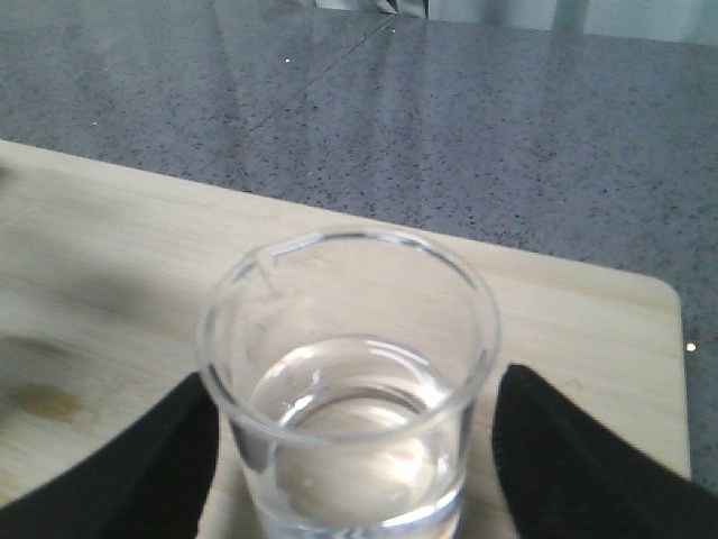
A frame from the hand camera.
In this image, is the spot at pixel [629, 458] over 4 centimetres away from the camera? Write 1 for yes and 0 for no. 1
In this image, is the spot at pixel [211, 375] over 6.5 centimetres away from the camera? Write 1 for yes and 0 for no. 1
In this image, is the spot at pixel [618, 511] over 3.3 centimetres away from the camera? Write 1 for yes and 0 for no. 1
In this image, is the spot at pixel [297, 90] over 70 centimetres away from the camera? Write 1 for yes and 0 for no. 0
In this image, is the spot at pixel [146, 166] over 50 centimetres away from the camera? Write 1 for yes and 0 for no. 0
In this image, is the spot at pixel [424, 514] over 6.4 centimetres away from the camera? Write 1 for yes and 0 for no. 1
